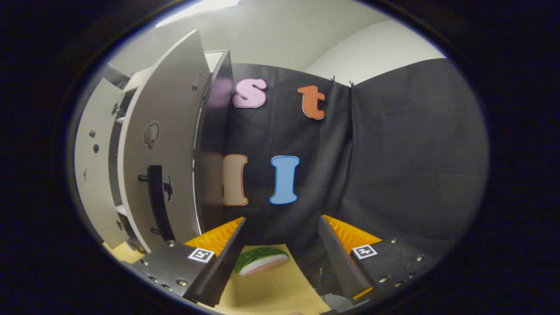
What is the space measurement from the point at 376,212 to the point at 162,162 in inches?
36.90

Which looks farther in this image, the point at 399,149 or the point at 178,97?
the point at 399,149

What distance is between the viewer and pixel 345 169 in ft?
2.856

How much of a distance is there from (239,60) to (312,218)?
2552 mm

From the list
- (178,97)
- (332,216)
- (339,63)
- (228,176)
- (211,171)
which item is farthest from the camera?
(339,63)

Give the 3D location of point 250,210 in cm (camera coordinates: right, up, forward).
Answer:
(-17.4, -32.8, 75.2)

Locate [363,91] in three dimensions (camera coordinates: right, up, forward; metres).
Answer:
(0.615, 0.579, 0.788)

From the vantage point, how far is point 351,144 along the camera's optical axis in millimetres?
883

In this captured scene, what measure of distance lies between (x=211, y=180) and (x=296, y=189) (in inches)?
20.20

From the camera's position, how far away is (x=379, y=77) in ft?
2.056

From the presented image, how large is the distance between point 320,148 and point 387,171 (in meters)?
0.442

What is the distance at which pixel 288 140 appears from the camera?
2.593 feet

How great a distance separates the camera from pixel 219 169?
59.2 centimetres

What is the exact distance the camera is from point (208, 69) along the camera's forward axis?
1.039 feet

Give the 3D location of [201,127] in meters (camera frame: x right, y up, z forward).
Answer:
(-0.220, 0.103, 0.337)

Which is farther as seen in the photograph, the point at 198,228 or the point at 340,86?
the point at 340,86

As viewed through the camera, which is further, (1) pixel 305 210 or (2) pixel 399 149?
(1) pixel 305 210

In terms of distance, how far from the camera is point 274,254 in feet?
1.777

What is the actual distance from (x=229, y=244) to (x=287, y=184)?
2.371ft

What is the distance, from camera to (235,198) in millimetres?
718

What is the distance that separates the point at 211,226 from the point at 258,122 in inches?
24.26

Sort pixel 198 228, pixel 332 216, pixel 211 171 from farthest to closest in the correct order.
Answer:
1. pixel 332 216
2. pixel 211 171
3. pixel 198 228

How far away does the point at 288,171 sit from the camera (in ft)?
2.615
